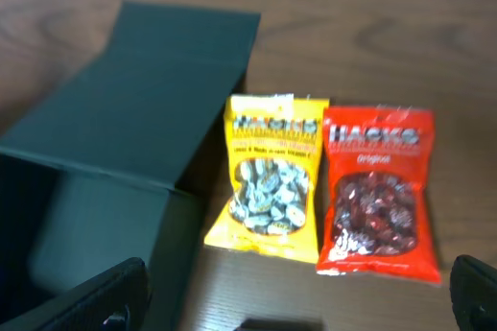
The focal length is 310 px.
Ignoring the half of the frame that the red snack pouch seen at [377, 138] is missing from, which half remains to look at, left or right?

right

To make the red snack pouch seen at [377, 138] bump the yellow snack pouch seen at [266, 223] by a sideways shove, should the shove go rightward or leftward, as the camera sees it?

leftward

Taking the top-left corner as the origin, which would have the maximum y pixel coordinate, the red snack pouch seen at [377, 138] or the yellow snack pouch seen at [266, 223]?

the yellow snack pouch

